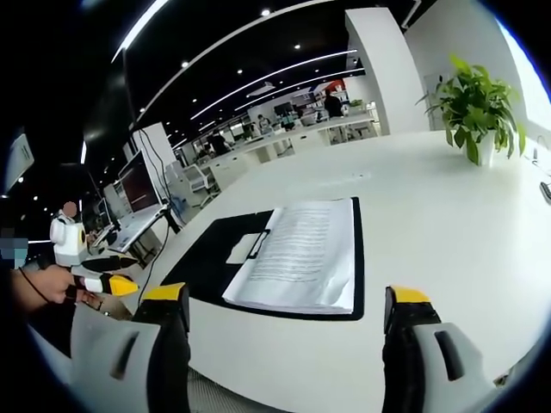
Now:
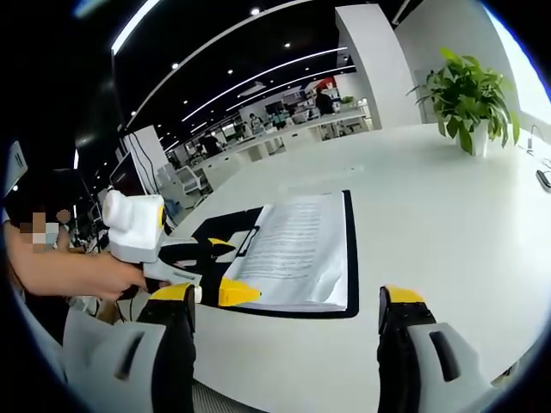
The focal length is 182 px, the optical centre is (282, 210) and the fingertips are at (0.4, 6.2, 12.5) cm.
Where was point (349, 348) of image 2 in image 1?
[354, 347]
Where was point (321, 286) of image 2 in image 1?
[330, 290]
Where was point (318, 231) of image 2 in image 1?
[327, 236]
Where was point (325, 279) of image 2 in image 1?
[334, 283]
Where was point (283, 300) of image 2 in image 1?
[293, 302]
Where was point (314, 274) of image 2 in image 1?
[323, 278]
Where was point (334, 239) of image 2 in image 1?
[342, 245]
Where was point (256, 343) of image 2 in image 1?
[264, 342]
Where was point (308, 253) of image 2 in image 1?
[317, 258]
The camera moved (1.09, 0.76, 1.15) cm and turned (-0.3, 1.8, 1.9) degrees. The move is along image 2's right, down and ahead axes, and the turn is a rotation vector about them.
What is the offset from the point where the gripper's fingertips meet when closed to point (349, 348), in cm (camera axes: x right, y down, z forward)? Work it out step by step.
In image 1: (354, 347)
Lens distortion: too large to triangulate
Estimated depth ~ 14.5 cm
Right of the camera ~ 7.1 cm
Down from the camera ~ 14.9 cm
Offset = (right, down, depth) - fingertips = (7.1, 14.9, 14.5) - (0.4, 6.2, 12.5) = (6.7, 8.7, 2.0) cm
If I closed now, would that point be between the fingertips? no
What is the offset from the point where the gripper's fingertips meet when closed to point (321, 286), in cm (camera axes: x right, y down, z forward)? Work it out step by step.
In image 1: (330, 290)
Lens distortion: small
With the camera's turn undone = (330, 290) rotated by (0.3, -1.8, -1.9) degrees = (326, 287)
Disparity in x = 326 - 321 = 5 px, too small to triangulate
Estimated depth ~ 21.3 cm
Right of the camera ~ 4.9 cm
Down from the camera ~ 9.6 cm
Offset = (right, down, depth) - fingertips = (4.9, 9.6, 21.3) - (0.4, 6.2, 12.5) = (4.5, 3.4, 8.8) cm
If I closed now, would that point be between the fingertips? no
